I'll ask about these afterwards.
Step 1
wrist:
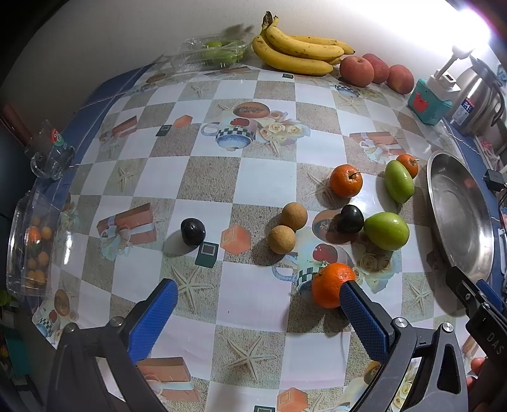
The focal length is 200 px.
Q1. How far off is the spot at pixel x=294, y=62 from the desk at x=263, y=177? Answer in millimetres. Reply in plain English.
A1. As the crow flies, the desk at x=263, y=177 to the spot at pixel x=294, y=62 is 266 mm.

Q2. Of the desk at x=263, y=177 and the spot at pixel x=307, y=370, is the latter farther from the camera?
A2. No.

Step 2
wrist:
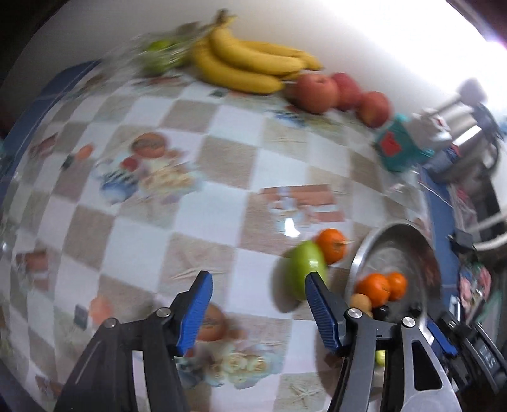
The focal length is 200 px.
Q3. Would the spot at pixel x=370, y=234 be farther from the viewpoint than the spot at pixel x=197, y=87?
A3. No.

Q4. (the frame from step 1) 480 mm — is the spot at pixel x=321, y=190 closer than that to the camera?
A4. Yes.

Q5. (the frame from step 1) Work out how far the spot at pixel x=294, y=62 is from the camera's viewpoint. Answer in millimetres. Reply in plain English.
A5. The depth of the spot at pixel x=294, y=62 is 269 mm.

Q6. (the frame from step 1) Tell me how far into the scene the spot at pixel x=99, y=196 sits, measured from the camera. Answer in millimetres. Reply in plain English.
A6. The spot at pixel x=99, y=196 is at a depth of 211 mm.

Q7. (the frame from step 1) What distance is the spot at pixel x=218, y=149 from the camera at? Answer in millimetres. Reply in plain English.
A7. The spot at pixel x=218, y=149 appears at a camera distance of 227 mm.

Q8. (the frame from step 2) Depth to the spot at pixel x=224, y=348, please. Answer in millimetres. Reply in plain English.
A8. The spot at pixel x=224, y=348 has a depth from the camera of 151 mm.

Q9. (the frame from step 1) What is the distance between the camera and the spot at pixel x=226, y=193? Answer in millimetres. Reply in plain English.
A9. In camera coordinates, the spot at pixel x=226, y=193 has a depth of 206 mm.

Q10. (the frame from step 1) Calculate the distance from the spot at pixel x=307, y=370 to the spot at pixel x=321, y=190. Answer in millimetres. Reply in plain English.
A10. Measured in 3D, the distance from the spot at pixel x=307, y=370 to the spot at pixel x=321, y=190 is 190 mm.

